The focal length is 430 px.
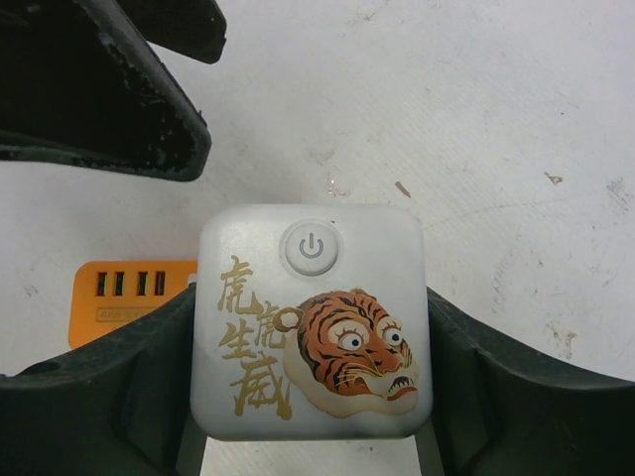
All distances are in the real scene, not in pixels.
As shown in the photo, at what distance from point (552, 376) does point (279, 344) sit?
0.180 feet

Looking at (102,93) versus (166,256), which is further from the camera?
(166,256)

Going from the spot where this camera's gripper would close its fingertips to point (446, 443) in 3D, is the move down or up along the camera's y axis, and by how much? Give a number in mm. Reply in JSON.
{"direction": "down", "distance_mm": 28}

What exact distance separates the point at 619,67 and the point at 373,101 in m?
0.161

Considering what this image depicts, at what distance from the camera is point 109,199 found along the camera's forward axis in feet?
0.879

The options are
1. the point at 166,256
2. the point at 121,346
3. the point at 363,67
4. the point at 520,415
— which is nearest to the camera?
the point at 520,415

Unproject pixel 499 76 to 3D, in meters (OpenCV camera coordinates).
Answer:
(0.118, -0.104, 0.276)

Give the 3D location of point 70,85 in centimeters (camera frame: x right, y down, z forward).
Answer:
(-4.0, -2.5, 6.9)

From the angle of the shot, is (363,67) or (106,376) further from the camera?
(363,67)

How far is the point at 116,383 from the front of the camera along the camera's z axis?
73mm

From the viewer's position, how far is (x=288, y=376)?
9.6cm

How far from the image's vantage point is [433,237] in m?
0.255

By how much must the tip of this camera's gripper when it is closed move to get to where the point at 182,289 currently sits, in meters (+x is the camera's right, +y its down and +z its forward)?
(-0.068, 0.008, 0.073)

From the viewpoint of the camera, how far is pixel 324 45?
0.286 metres

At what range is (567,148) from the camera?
263 millimetres

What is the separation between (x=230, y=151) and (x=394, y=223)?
0.621 feet

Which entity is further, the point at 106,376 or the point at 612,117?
the point at 612,117

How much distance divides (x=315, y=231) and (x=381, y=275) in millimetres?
19

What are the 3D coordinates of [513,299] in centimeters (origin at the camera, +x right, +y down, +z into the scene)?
(11.2, 3.5, 24.5)

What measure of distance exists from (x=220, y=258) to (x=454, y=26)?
261 mm

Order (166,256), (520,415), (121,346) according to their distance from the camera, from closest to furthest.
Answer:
1. (520,415)
2. (121,346)
3. (166,256)

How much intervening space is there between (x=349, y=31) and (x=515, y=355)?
262 mm

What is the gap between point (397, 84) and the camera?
277mm

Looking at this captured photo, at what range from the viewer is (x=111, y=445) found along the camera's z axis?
0.235 feet

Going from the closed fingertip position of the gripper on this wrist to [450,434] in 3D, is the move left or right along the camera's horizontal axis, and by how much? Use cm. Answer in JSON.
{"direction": "right", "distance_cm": 3.1}

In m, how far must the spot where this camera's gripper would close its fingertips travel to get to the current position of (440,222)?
0.133

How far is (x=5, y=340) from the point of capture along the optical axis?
0.251 meters
